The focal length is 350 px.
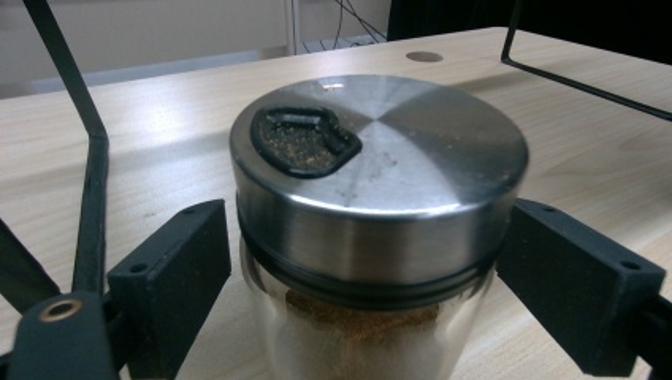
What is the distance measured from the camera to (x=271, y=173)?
0.212 ft

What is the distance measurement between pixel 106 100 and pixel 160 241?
0.416m

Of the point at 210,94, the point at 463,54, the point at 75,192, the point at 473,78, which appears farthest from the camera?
the point at 463,54

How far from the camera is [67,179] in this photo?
10.83 inches

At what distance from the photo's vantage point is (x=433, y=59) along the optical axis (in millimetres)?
539

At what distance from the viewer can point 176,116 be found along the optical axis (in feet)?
1.206

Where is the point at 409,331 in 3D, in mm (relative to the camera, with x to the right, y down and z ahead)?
(16, 30, 73)

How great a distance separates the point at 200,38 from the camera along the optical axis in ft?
4.527

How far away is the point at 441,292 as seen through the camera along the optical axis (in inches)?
2.73

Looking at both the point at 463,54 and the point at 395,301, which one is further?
the point at 463,54

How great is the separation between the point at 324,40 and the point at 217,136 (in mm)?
1472

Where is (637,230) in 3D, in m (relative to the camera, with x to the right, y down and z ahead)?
(0.209, 0.028, 0.236)

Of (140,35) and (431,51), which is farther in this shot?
(140,35)

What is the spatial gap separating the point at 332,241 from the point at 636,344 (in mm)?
62

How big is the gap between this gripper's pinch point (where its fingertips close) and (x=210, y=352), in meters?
0.112

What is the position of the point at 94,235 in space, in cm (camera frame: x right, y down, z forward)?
(-15.8, 2.9, 22.3)

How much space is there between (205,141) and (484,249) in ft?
0.999

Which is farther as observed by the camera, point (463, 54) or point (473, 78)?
point (463, 54)

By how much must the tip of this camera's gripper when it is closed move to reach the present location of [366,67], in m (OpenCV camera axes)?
(0.036, -0.188, 0.389)

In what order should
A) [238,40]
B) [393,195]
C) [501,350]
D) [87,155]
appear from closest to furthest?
[393,195]
[501,350]
[87,155]
[238,40]

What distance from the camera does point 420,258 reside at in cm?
6.3

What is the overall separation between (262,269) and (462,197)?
0.044m

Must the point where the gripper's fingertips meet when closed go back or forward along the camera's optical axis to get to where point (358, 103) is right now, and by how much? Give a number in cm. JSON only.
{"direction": "back", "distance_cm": 2.6}

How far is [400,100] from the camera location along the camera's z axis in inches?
3.53

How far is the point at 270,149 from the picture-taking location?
6.9cm

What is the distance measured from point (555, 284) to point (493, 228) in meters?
0.025

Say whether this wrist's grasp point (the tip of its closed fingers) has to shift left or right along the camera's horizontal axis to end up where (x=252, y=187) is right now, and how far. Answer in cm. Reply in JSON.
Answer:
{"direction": "left", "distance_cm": 2.5}
